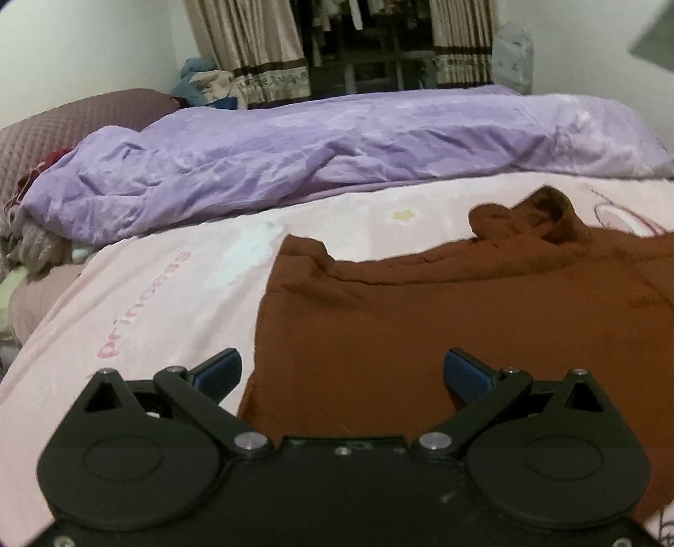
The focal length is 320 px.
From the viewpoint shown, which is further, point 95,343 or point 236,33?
point 236,33

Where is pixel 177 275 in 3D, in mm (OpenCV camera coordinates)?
(-223, 1, 377)

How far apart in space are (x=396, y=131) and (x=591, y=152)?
1.303 ft

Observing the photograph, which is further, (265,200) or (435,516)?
(265,200)

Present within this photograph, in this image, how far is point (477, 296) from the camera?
0.208m

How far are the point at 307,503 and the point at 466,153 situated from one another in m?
0.564

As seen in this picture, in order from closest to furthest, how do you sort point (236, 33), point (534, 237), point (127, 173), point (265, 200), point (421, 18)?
point (534, 237) < point (265, 200) < point (127, 173) < point (236, 33) < point (421, 18)

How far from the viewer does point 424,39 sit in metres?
2.411

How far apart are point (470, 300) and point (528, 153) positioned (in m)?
0.434

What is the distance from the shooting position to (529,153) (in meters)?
0.473

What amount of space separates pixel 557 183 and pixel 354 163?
357 millimetres

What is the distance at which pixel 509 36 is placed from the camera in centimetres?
164.7

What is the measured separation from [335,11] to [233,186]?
2785 millimetres

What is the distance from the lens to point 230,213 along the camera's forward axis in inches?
19.79

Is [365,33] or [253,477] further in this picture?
[365,33]

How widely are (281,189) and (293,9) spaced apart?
2.820m

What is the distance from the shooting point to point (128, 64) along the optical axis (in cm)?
139.3

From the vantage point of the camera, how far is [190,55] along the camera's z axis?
6.413ft

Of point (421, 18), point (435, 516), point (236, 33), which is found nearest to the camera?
point (435, 516)

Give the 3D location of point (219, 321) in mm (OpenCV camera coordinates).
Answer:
(-126, 47, 293)

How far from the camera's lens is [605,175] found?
0.433 meters

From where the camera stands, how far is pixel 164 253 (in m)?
0.437

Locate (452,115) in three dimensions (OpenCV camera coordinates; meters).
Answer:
(0.232, -0.349, 0.598)
